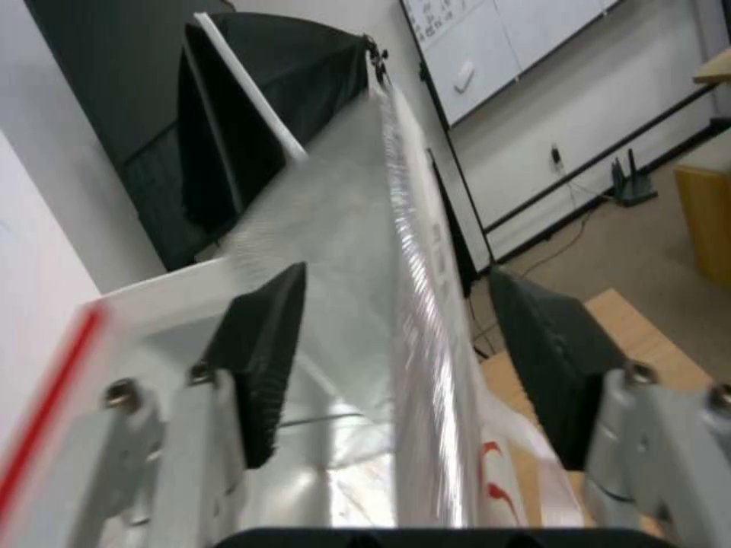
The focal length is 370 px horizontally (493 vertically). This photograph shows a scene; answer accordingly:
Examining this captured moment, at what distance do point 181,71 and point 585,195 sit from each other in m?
2.638

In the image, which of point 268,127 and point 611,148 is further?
point 611,148

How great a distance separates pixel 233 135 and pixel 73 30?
1.135 feet

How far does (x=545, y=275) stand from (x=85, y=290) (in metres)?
2.328

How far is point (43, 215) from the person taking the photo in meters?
0.736

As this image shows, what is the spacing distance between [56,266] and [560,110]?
9.000ft

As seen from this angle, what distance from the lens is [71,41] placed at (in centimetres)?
72.0

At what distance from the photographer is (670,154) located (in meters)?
2.491

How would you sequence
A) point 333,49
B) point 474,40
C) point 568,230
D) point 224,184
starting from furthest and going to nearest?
point 568,230, point 474,40, point 333,49, point 224,184

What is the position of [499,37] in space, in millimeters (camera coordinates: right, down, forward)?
(763, -1045, 2116)

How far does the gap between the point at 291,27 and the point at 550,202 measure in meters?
2.182

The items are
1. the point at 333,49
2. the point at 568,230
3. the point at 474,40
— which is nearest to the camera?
the point at 333,49

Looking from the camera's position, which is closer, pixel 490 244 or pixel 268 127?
pixel 268 127

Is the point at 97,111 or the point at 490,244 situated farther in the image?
the point at 490,244

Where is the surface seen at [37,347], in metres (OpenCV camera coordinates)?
(-0.674, 0.105, 0.750)

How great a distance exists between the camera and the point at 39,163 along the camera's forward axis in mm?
768

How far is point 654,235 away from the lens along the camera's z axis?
79.47 inches

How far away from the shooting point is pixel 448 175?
2.553m

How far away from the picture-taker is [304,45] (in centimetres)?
114.3

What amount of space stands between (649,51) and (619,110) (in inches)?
11.79

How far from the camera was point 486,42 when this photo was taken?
83.83 inches

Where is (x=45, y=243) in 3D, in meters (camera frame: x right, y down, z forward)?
(-0.644, -0.053, 0.733)

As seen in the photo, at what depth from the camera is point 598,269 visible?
82.14 inches
